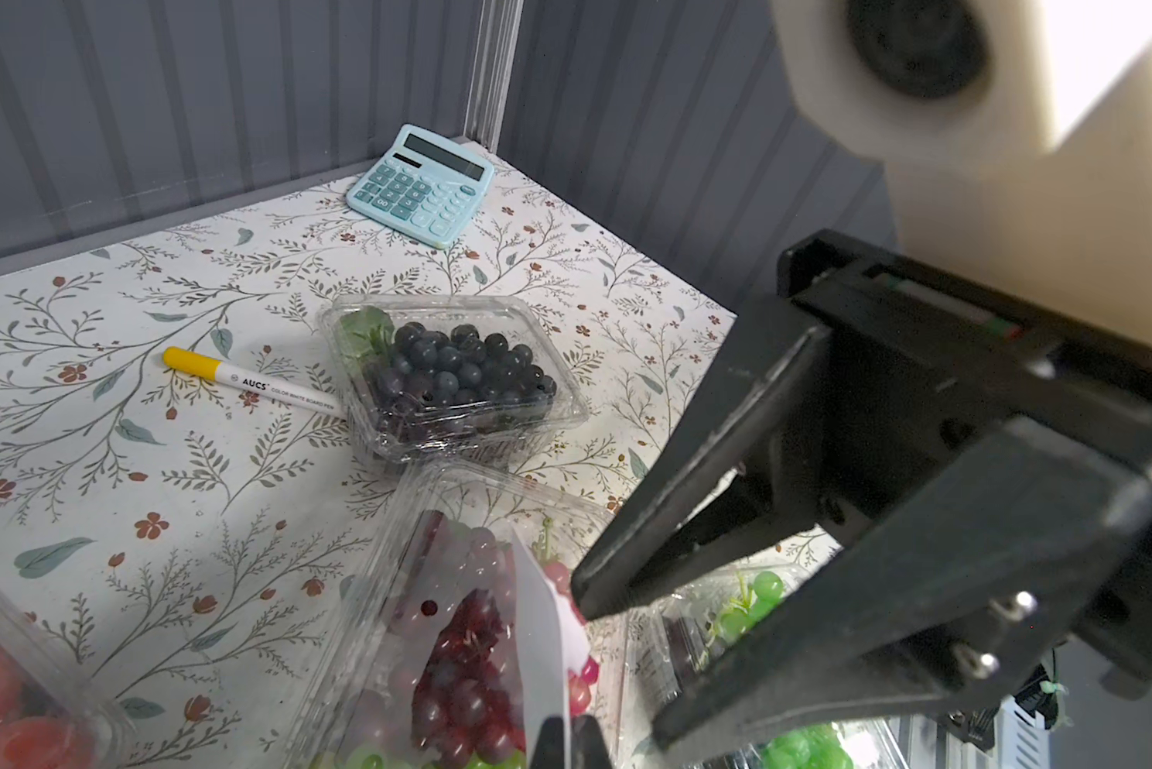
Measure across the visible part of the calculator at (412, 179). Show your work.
Physical size ≈ 12.2 cm
Edges: (377, 162), (475, 211)
Size in the image = √((475 - 377)² + (211 - 162)²) = 110 px
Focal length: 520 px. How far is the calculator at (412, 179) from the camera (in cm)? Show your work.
Depth = focal length · physical size / size in the image = 520 · 12.2 / 110 = 57.7 cm
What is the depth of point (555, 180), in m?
0.793
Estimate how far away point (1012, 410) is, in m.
0.085
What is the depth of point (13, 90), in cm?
37.0
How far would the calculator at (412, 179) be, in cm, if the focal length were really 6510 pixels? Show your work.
Depth = focal length · physical size / size in the image = 6510 · 12.2 / 110 = 722.0 cm
